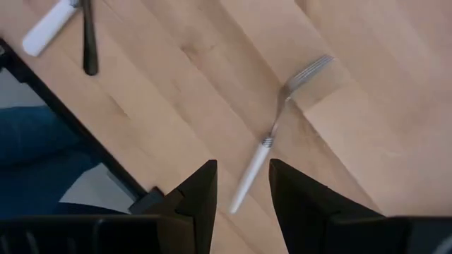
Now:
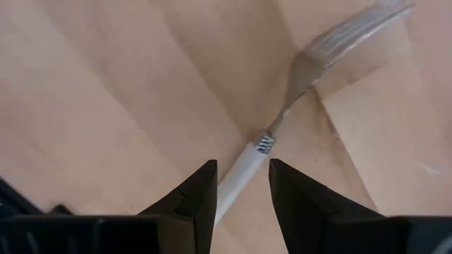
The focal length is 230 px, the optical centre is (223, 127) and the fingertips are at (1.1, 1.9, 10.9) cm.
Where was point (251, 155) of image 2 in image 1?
[260, 147]
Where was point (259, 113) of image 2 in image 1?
[262, 122]
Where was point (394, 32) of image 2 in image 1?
[337, 69]
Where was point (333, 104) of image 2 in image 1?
[311, 115]
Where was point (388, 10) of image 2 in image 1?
[330, 58]
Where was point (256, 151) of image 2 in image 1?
[263, 146]
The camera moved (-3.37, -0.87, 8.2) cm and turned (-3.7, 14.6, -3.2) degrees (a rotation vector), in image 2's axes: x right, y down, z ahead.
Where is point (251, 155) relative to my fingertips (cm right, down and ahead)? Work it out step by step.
Match in image 1: (260, 147)
Lens distortion: small
Corrected for the turn = (260, 147) rotated by (3.7, -14.6, 3.2) degrees = (200, 132)
Disparity in x = 200 - 251 = -51 px
Pixels from centre = 200 - 223 = -23 px
Depth = (focal length × move right - pixels from centre × move ahead) / disparity = (230 × (-3.37) - (-23) × 8.2) / (-51) = (-775.1 - (-188.6)) / (-51) = -586.5 / (-51) = 11.5 cm
Right of the camera = (x - centre x) × depth / focal length = (251 - 223) × 11.5 / 230 = 1.4 cm
Down from the camera = (y - centre y) × depth / focal length = (155 - 127) × 11.5 / 230 = 1.4 cm
From the fingertips = (right, down, depth) - fingertips = (1.4, 1.4, 11.5) - (1.1, 1.9, 10.9) = (0.3, -0.5, 0.6) cm
Between the fingers? maybe
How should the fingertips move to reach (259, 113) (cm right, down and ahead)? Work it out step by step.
Match in image 1: (262, 122)
Lens distortion: small
Corrected for the turn = (262, 122) rotated by (3.7, -14.6, 3.2) degrees = (204, 108)
Disparity in x = 204 - 259 = -55 px
Pixels from centre = 204 - 223 = -19 px
Depth = (focal length × move right - pixels from centre × move ahead) / disparity = (230 × (-3.37) - (-19) × 8.2) / (-55) = (-775.1 - (-155.8)) / (-55) = -619.3 / (-55) = 11.3 cm
Right of the camera = (x - centre x) × depth / focal length = (259 - 223) × 11.3 / 230 = 1.8 cm
Down from the camera = (y - centre y) × depth / focal length = (113 - 127) × 11.3 / 230 = -0.7 cm
From the fingertips = (right, down, depth) - fingertips = (1.8, -0.7, 11.3) - (1.1, 1.9, 10.9) = (0.7, -2.6, 0.4) cm
Between the fingers? no
